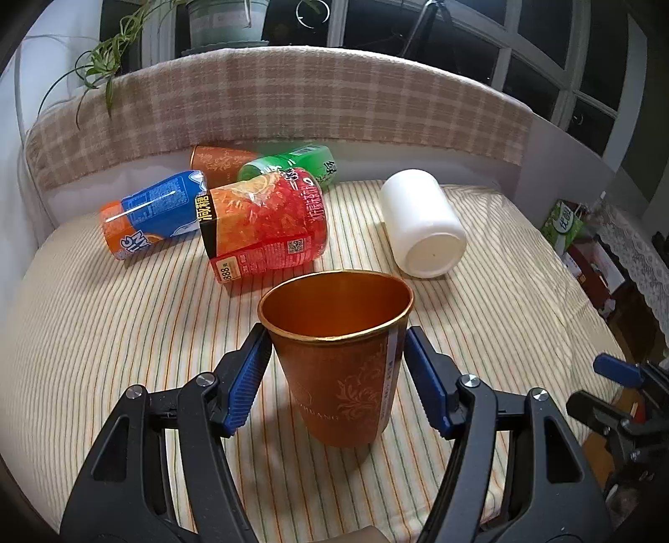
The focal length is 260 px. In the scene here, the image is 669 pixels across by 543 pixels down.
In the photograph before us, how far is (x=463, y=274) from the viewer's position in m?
0.25

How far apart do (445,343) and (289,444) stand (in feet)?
0.46

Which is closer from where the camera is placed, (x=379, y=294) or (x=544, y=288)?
(x=379, y=294)

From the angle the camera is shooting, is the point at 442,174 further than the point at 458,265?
Yes

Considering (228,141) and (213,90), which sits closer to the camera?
(213,90)

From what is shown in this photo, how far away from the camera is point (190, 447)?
4.5cm

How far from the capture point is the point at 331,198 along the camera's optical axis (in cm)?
32.1

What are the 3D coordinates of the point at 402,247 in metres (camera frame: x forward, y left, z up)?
(0.212, -0.055, 0.015)

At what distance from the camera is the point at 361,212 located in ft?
1.00

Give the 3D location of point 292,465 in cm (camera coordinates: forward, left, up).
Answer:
(11.9, 2.6, -12.1)

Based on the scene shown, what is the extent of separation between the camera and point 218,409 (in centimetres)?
6.5

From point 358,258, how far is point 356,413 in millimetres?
165

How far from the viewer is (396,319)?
8.8 centimetres

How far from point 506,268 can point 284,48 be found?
0.37m

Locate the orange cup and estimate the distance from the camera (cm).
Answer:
[339,359], 8.4 cm

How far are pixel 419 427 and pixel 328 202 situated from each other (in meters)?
0.26

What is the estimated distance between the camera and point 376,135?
1.077ft

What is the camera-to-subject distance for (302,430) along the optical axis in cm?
13.7
